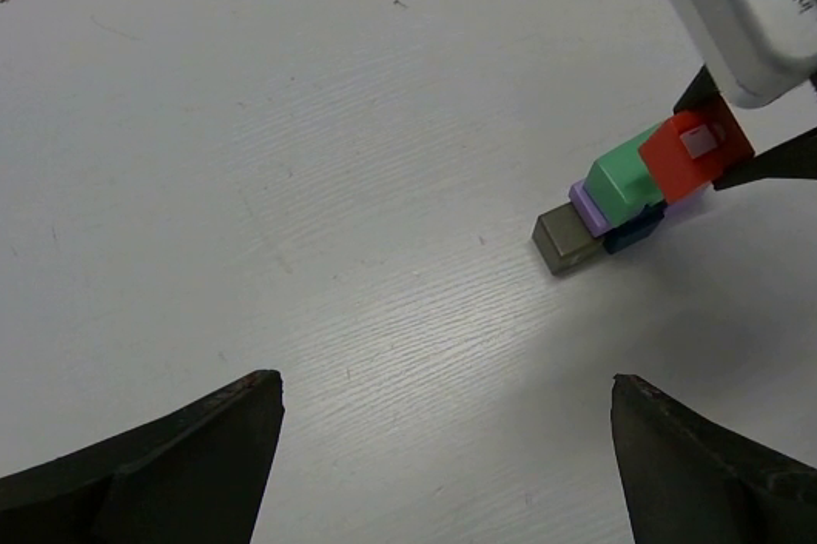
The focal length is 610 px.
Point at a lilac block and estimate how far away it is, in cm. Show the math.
Location: (580, 198)
Opposite edges: (573, 185), (603, 235)
Span in pixels = sqrt((603 - 573)^2 + (235 - 185)^2) = 58 px
True span: about 3.2 cm
Depth = focal length * true span / span in pixels = 610 * 3.2 / 58 = 33.7 cm
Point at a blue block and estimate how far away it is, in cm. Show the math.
Location: (642, 227)
Opposite edges: (605, 249), (664, 212)
Span in pixels = sqrt((664 - 605)^2 + (249 - 212)^2) = 70 px
True span: about 3.9 cm
Depth = focal length * true span / span in pixels = 610 * 3.9 / 70 = 34.0 cm
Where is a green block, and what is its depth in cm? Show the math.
Location: (621, 188)
Opposite edges: (618, 148), (651, 204)
Span in pixels = sqrt((651 - 618)^2 + (204 - 148)^2) = 65 px
True span: about 3.2 cm
Depth = focal length * true span / span in pixels = 610 * 3.2 / 65 = 30.0 cm
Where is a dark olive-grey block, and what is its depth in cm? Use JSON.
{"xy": [563, 239], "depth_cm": 33.8}
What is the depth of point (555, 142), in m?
0.384
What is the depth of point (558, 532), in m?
0.330
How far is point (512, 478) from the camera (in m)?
0.337
